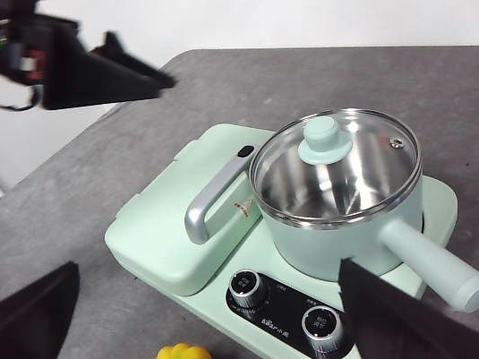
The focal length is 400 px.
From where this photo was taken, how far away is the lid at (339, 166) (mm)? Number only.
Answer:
369
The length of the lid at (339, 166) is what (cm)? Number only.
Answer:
15.2
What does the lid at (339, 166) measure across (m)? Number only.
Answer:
0.102
